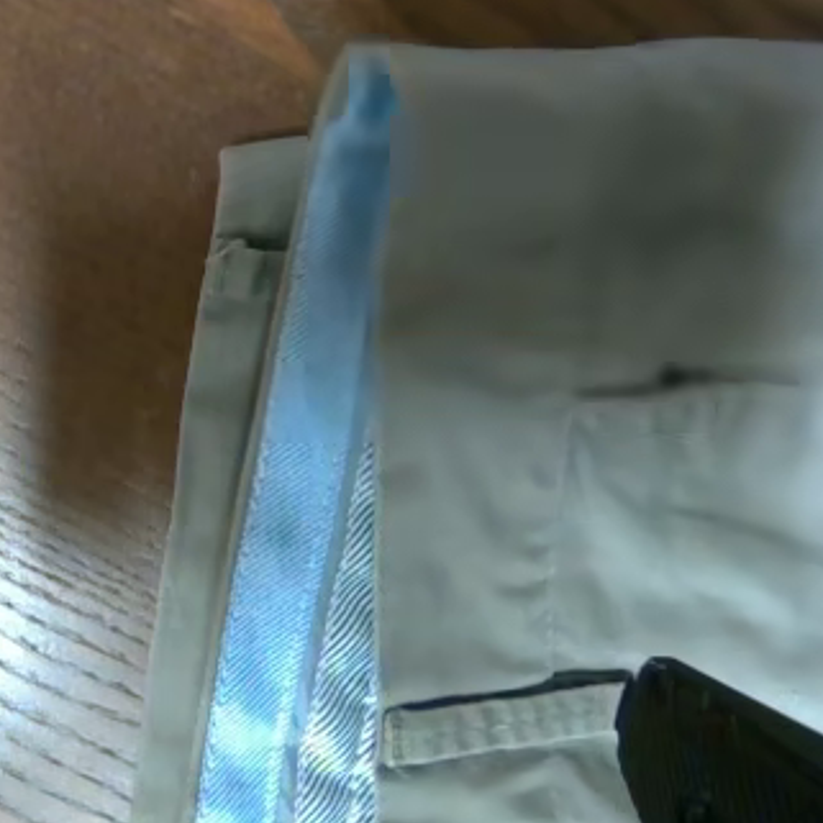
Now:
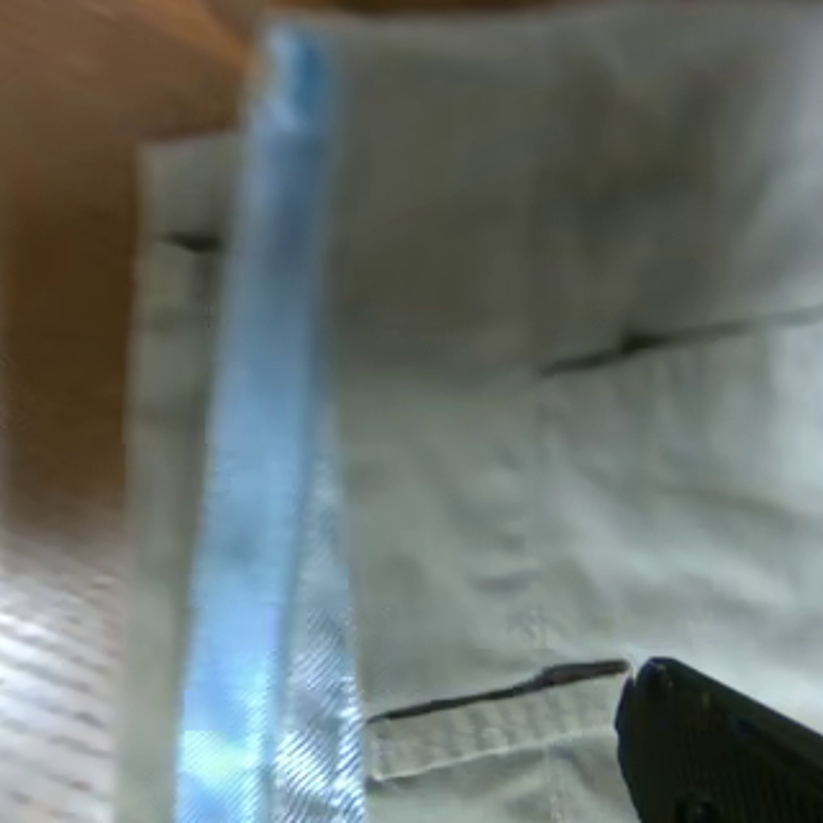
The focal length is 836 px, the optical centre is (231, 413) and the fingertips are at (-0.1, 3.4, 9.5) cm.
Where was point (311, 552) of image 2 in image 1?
[348, 542]
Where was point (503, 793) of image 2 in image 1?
[508, 787]
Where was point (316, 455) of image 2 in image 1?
[361, 449]
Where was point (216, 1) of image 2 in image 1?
[293, 15]
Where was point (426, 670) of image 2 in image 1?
[444, 666]
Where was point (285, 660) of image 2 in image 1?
[317, 644]
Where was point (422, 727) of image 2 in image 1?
[435, 720]
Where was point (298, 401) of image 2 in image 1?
[348, 398]
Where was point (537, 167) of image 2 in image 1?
[595, 200]
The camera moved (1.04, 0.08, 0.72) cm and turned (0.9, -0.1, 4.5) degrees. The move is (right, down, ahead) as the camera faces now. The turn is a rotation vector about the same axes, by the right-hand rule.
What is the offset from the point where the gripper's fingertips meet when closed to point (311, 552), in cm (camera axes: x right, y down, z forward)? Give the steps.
Match in image 1: (348, 542)
Lens distortion: small
With the camera's turn undone = (348, 542) rotated by (-0.9, 0.1, -4.5) degrees = (360, 546)
Shift in x = 360 - 311 = 49 px
Pixels from centre = 360 - 231 = 129 px
Depth = (focal length * move right - pixels from centre * move ahead) / shift = (836 * 1.04 - 129 * 0.72) / 49 = (869.44 - 92.88) / 49 = 776.56 / 49 = 15.8 cm
Right of the camera = (x - centre x) * depth / focal length = (311 - 231) * 15.8 / 836 = 1.5 cm
Down from the camera = (y - centre y) * depth / focal length = (552 - 413) * 15.8 / 836 = 2.6 cm
Offset = (right, down, depth) - fingertips = (1.5, 2.6, 15.8) - (-0.1, 3.4, 9.5) = (1.6, -0.8, 6.3) cm
Between the fingers? no
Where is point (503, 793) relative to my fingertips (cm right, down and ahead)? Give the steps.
Match in image 1: (508, 787)
Lens distortion: small
With the camera's turn undone = (508, 787) rotated by (-0.9, 0.1, -4.5) degrees = (541, 780)
Shift in x = 541 - 503 = 38 px
Pixels from centre = 541 - 231 = 310 px
Depth = (focal length * move right - pixels from centre * move ahead) / shift = (836 * 1.04 - 310 * 0.72) / 38 = (869.44 - 223.2) / 38 = 646.24 / 38 = 17.0 cm
Right of the camera = (x - centre x) * depth / focal length = (503 - 231) * 17.0 / 836 = 5.5 cm
Down from the camera = (y - centre y) * depth / focal length = (793 - 413) * 17.0 / 836 = 7.7 cm
Offset = (right, down, depth) - fingertips = (5.5, 7.7, 17.0) - (-0.1, 3.4, 9.5) = (5.6, 4.3, 7.5) cm
Between the fingers? no
